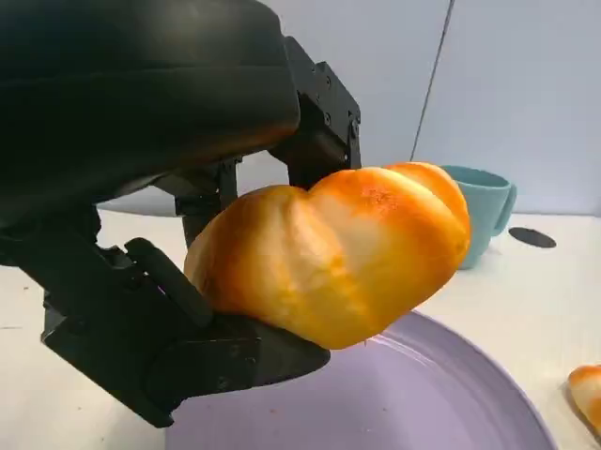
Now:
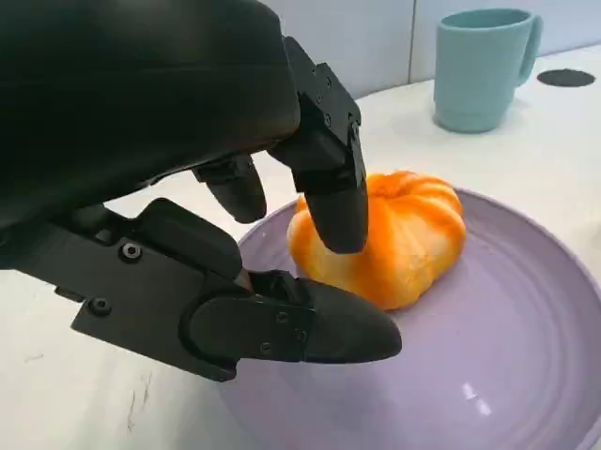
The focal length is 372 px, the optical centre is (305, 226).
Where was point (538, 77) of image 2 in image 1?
[510, 231]
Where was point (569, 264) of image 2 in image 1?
[528, 415]
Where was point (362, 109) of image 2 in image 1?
hidden
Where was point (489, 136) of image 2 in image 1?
[465, 274]
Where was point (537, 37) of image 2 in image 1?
[512, 201]
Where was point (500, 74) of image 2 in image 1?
[480, 224]
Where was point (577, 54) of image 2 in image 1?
[543, 220]
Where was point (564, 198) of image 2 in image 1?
[527, 348]
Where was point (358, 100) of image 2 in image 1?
hidden
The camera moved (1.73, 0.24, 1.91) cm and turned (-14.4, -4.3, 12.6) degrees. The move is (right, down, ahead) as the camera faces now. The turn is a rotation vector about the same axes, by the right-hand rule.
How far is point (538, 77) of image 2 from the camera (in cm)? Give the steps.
Same point in image 1: (510, 231)
Lens distortion: small
Corrected for the turn = (510, 231) rotated by (14.4, 4.3, -12.6) degrees = (543, 81)
Disparity in x = 543 − 538 = 5 px, too small to triangulate
Estimated depth ≈ 49.9 cm
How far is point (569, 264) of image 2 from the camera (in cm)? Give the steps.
Same point in image 1: (528, 415)
Lens distortion: small
Corrected for the turn = (528, 415) rotated by (14.4, 4.3, -12.6) degrees = (575, 263)
Disparity in x = 575 − 569 = 6 px, too small to triangulate
Estimated depth ≈ 21.4 cm
